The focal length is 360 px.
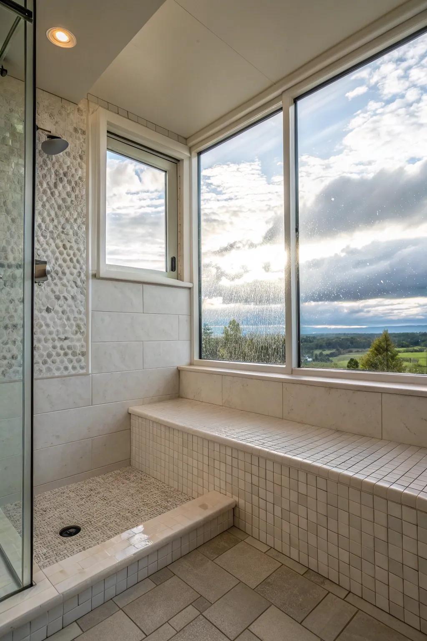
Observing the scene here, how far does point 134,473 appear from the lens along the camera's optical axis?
2477 mm

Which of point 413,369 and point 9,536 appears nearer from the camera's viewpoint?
point 9,536

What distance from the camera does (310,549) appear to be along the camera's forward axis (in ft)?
4.91

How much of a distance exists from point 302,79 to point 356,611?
109 inches

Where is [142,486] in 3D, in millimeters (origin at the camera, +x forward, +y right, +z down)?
(2244, -449, 1050)

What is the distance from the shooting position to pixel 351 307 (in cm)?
204

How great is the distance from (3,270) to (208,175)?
6.99ft

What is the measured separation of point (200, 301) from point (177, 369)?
61 centimetres

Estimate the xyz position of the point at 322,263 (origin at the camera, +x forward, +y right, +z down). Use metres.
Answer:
(2.19, 0.67, -0.35)

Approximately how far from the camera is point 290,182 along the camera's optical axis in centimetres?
235

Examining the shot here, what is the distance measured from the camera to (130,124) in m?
2.62

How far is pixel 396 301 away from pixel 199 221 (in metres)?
1.78

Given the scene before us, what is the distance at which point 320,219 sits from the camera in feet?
7.27

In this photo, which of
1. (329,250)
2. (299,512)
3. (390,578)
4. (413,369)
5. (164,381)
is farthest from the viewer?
(164,381)

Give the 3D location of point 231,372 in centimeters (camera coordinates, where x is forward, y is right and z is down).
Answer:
(256, 13, 37)

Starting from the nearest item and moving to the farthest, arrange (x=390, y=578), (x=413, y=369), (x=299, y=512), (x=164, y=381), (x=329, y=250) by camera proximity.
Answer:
(x=390, y=578) → (x=299, y=512) → (x=413, y=369) → (x=329, y=250) → (x=164, y=381)

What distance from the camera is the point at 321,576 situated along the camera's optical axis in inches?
57.4

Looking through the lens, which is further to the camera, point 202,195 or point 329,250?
point 202,195

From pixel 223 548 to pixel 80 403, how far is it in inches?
50.1

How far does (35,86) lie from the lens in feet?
4.15

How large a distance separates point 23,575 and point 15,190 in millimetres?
1373

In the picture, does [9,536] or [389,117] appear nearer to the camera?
[9,536]

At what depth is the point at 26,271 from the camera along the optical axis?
1287mm
